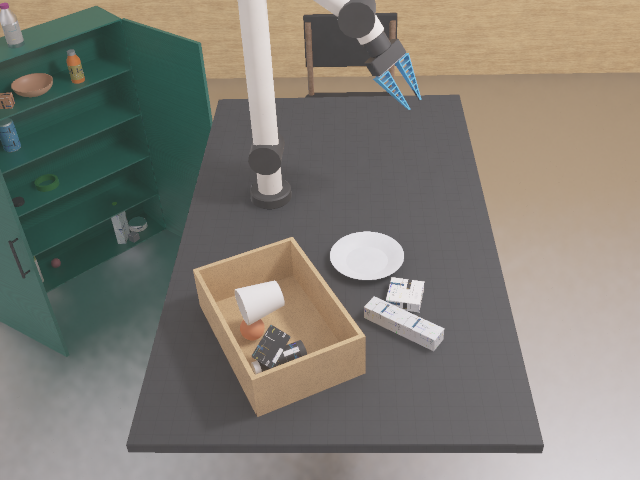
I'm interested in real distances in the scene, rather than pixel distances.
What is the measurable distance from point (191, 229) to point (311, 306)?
1.533 ft

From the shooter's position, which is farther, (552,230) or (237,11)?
(237,11)

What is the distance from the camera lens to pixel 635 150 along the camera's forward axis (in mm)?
3917

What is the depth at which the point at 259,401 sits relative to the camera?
155.3 cm

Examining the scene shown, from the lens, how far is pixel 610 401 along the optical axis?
2678 millimetres

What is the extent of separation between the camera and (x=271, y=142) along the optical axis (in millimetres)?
2031

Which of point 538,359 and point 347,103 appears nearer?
point 347,103

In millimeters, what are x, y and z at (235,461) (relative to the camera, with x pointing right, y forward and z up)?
(-288, 2543, -756)

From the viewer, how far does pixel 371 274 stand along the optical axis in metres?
1.91

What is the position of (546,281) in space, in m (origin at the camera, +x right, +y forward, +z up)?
(0.964, 3.172, -0.177)

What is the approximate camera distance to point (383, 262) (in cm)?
194.1

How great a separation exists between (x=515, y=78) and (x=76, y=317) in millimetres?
2965

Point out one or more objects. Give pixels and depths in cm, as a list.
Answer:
- box (405, 294): 181.2 cm
- ball (252, 330): 171.1 cm

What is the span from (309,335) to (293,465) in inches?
37.07

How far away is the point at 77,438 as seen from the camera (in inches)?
103.93

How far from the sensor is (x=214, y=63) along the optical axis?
4.66 metres

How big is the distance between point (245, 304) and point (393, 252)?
19.06 inches

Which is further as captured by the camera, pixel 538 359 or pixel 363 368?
pixel 538 359
